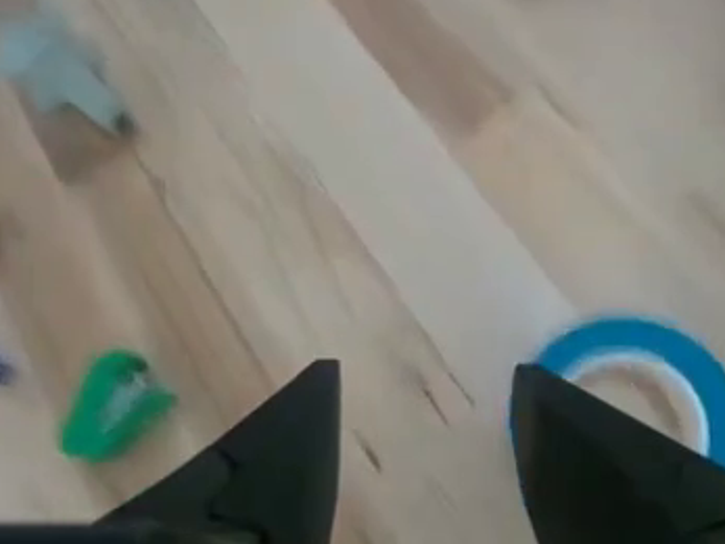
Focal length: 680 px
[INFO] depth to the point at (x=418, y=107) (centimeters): 25.2
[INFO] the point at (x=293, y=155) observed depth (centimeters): 25.9
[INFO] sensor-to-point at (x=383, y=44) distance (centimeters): 26.2
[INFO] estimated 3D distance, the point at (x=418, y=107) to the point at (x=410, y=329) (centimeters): 8.3
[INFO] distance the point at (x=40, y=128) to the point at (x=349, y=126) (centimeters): 13.8
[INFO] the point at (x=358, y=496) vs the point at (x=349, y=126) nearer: point at (x=358, y=496)
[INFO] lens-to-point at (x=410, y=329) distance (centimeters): 23.1
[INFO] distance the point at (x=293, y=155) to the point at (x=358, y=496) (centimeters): 12.5
